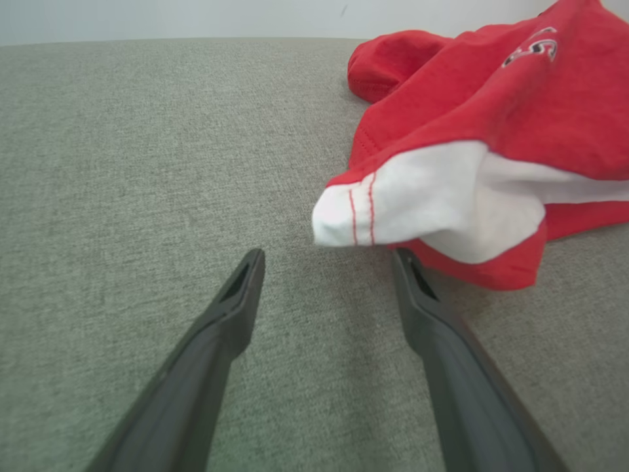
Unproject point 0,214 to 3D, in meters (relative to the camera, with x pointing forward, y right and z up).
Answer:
(0.130, -0.130, 0.009)

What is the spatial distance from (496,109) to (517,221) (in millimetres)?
39

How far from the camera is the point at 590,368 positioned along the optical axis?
0.117 metres

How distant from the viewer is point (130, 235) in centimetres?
12.9

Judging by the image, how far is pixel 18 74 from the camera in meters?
0.211

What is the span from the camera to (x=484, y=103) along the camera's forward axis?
0.090 meters

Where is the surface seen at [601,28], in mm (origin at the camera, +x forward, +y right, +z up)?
(135, 134, 97)

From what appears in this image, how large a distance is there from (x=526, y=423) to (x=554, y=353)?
9.0 cm

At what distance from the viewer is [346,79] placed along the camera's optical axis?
24.3 centimetres

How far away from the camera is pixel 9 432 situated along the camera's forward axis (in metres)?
0.087

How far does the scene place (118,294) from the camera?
4.51 inches

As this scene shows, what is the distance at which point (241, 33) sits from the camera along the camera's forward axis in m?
0.472

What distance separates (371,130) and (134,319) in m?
0.131

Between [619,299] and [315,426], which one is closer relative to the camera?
[315,426]

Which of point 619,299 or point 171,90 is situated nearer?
point 619,299

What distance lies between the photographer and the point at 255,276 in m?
0.095

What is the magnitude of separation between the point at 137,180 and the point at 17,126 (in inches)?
3.51

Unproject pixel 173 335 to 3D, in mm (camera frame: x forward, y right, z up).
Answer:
(108, -47, -33)

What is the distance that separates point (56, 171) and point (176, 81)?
105 mm

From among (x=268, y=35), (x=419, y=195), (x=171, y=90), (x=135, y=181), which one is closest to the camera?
(x=419, y=195)

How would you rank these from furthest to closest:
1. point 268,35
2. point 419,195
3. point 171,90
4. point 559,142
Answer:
point 268,35 > point 171,90 > point 559,142 > point 419,195

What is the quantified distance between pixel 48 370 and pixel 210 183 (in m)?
0.091
